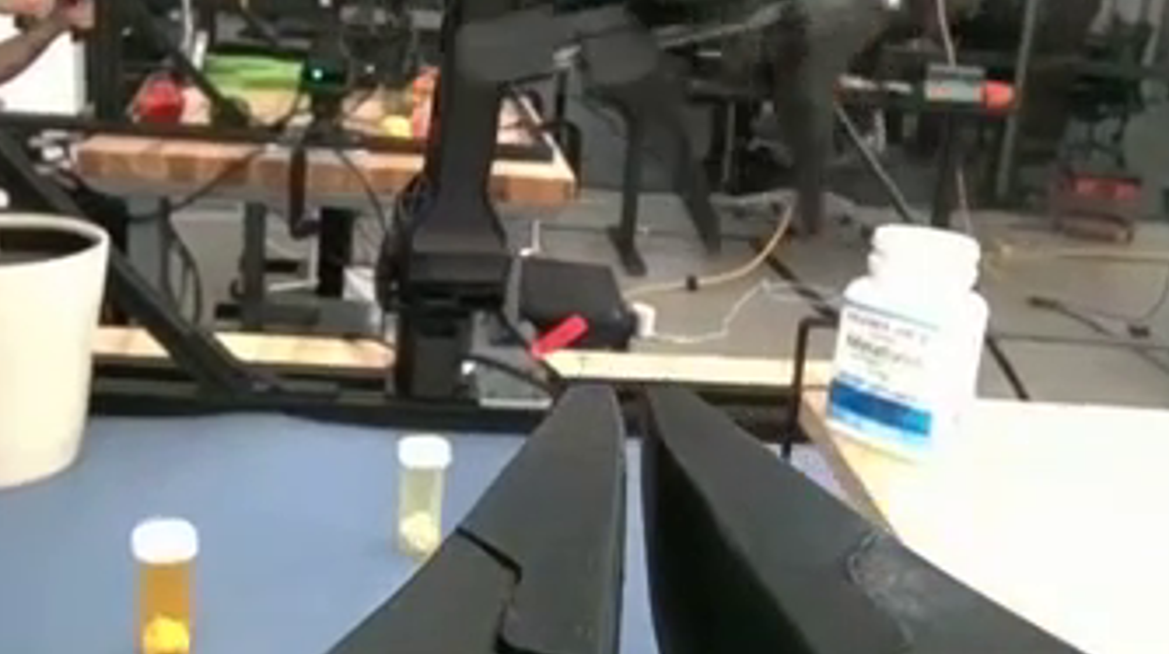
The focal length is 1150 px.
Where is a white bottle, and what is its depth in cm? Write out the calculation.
Pixel: (915, 313)
Endpoints: (891, 453), (929, 228)
Apparent size = √((929 − 891)² + (453 − 228)²) = 228 px
Physical size ≈ 8.7 cm
Distance from the camera = focal length × physical size ÷ apparent size = 1150 × 8.7 ÷ 228 = 43.9 cm
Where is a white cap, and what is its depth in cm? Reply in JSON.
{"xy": [169, 540], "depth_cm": 50.4}
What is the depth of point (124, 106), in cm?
193.6
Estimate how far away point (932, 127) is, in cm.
436.0
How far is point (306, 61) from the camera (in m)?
2.186
